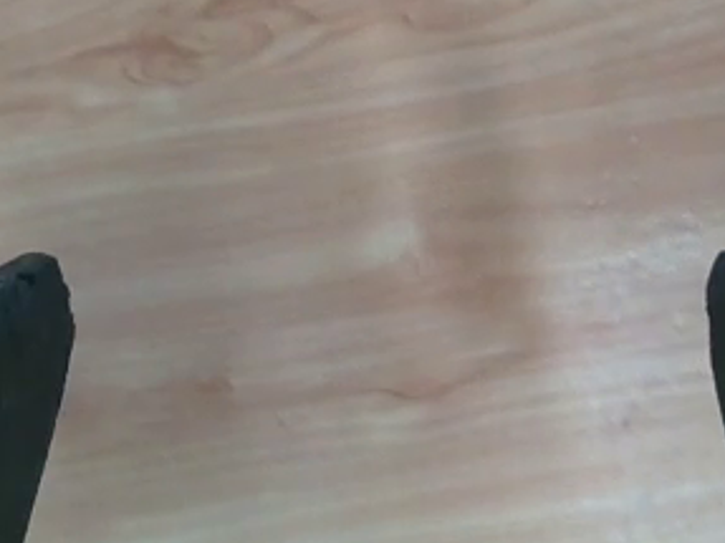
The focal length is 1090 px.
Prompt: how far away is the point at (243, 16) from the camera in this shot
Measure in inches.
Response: About 12.8 in

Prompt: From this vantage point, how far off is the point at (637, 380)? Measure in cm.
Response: About 31.7 cm

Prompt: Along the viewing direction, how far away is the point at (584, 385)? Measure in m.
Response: About 0.318 m

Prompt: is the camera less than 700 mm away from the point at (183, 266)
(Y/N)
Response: Y

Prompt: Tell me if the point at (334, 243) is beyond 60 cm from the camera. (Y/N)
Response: N

